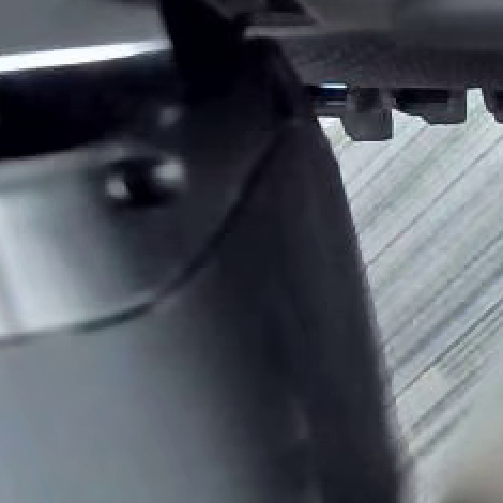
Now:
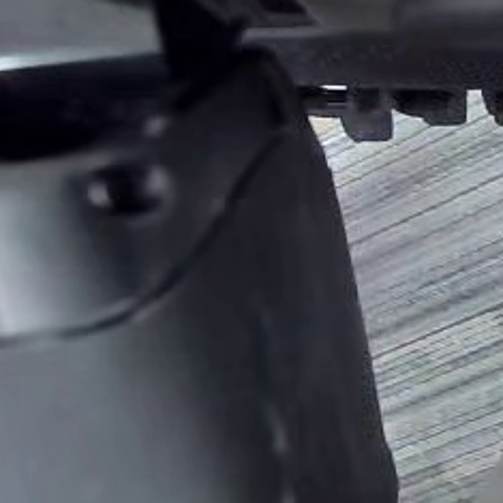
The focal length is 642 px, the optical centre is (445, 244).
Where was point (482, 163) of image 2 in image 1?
[380, 228]
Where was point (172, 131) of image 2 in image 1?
on the gripper
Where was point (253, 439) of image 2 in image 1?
on the gripper
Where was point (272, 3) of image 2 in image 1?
on the gripper
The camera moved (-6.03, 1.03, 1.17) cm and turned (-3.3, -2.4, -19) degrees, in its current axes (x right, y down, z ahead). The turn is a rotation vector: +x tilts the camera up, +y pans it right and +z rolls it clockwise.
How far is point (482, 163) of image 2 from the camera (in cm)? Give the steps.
In image 1: (380, 228)
Lens distortion: small
Without the rotation = (380, 228) rotated by (3.3, 2.4, 19) degrees = (421, 176)
Shift in x = 421 - 482 = -61 px
Pixels from centre = 421 - 445 = -24 px
Depth = (focal length · move right - pixels from centre · move ahead) / shift = (642 · (-6.03) - (-24) · 1.17) / (-61) = (-3871.26 - (-28.08)) / (-61) = -3843.18 / (-61) = 63.0 cm
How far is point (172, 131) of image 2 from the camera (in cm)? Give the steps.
In image 1: it moves with the camera, so can't triangulate
Estimated depth ≈ 4.7 cm
